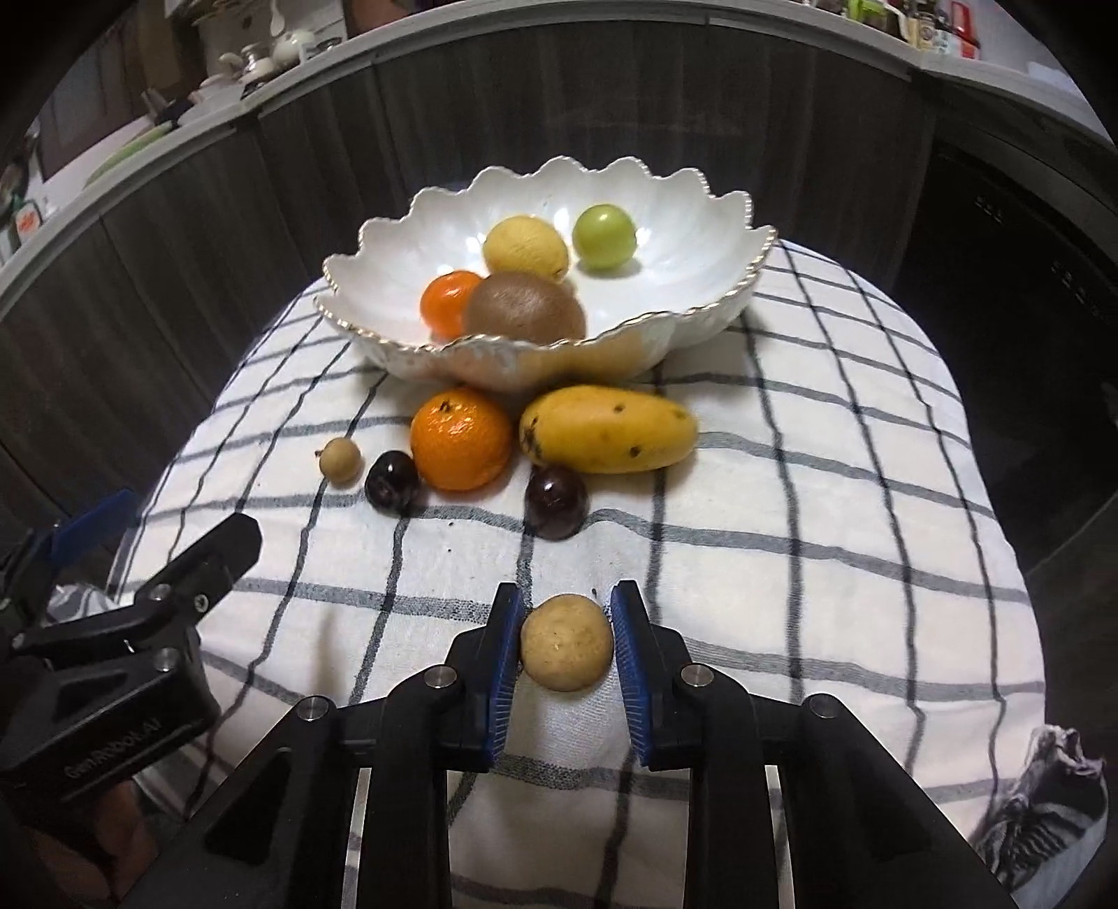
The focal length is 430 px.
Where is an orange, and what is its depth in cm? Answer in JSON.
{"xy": [463, 437], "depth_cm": 17.9}
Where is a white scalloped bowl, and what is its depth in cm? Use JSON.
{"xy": [689, 279], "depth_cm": 26.9}
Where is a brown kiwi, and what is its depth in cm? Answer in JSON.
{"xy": [514, 304], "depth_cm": 19.6}
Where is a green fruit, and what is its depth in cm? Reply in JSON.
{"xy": [603, 235], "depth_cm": 26.1}
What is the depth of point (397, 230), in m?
0.29
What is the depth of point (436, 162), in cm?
65.6
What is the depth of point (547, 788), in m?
0.12
